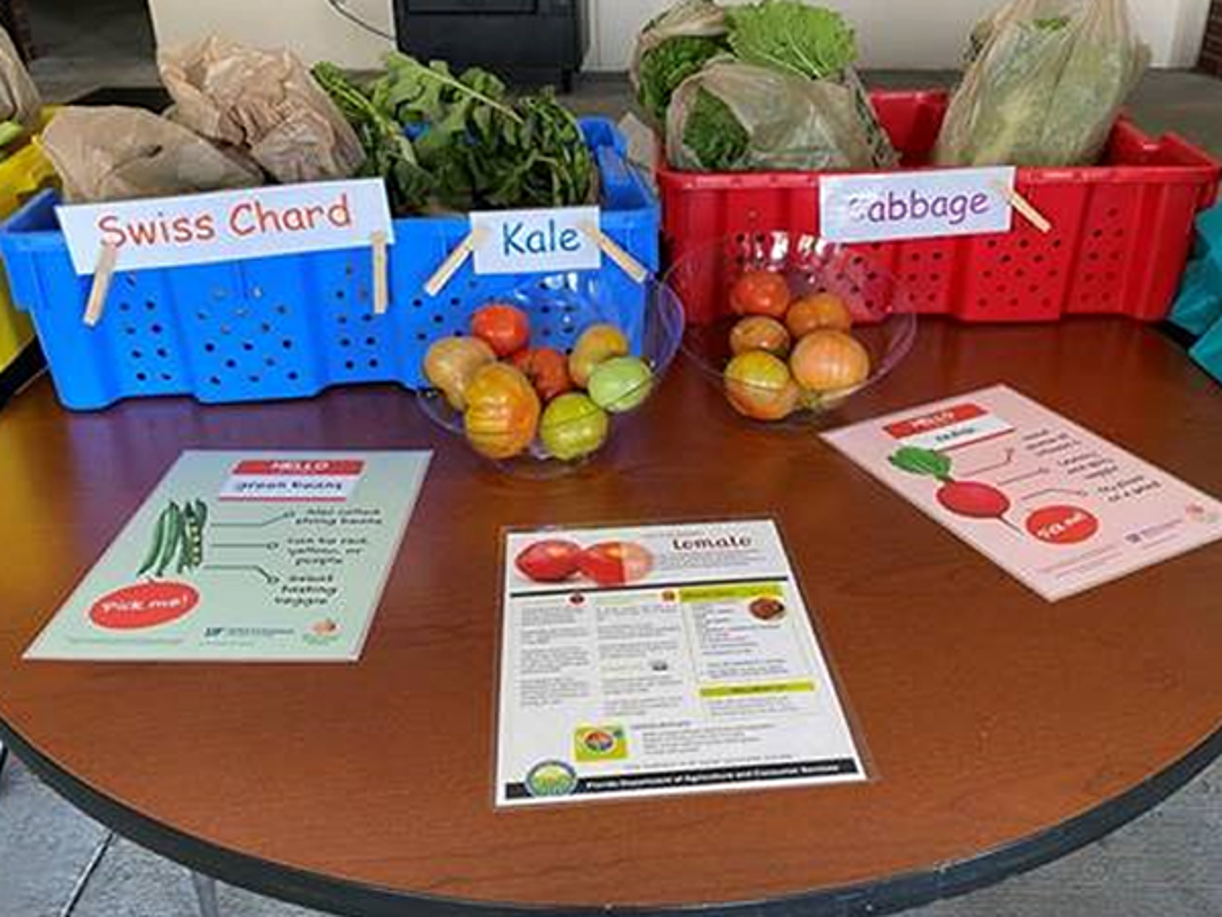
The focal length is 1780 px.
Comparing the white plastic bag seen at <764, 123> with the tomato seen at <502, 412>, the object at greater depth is the white plastic bag.
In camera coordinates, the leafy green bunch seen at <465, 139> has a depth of 1.9 meters.
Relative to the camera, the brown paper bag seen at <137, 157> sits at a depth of 1.8 meters.
